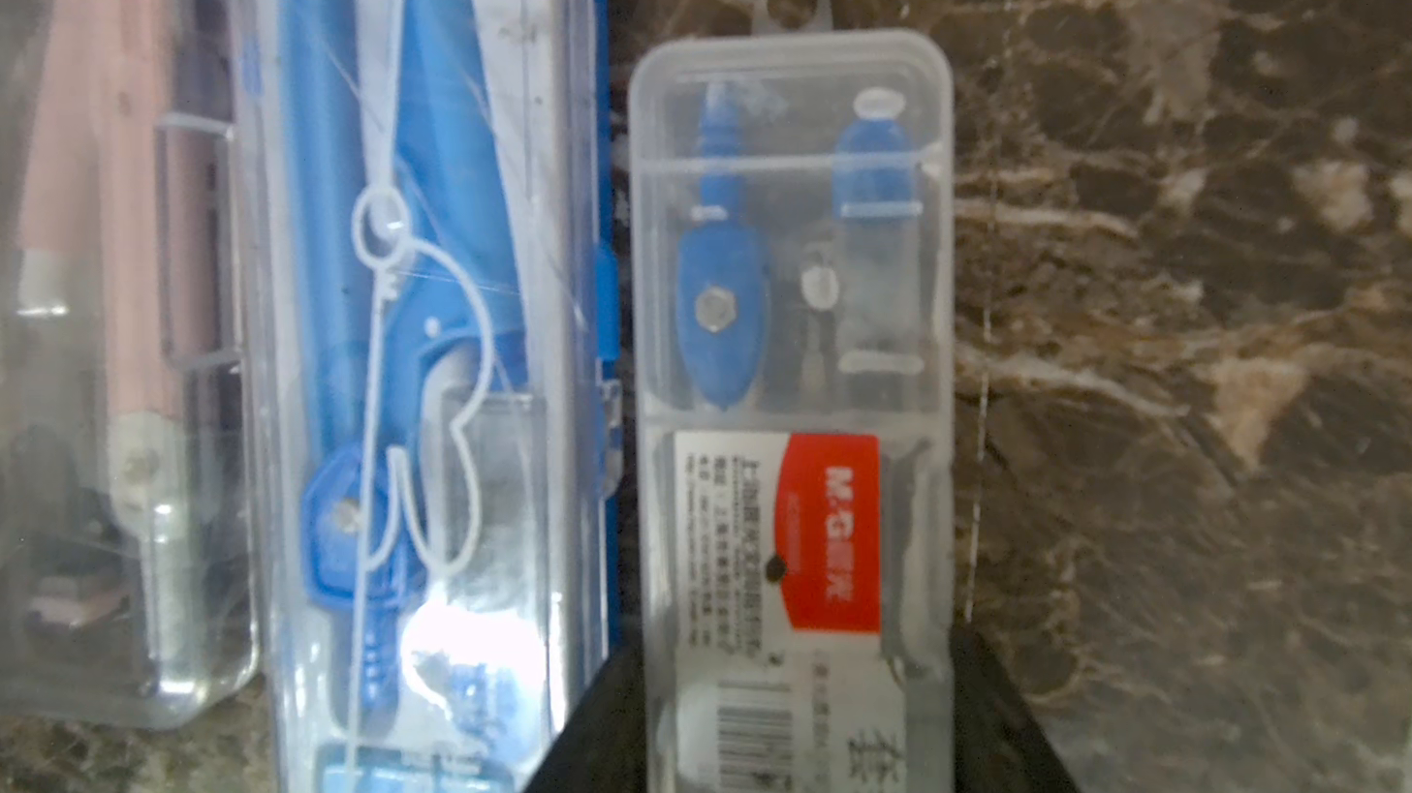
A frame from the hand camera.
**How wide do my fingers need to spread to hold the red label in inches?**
0.5

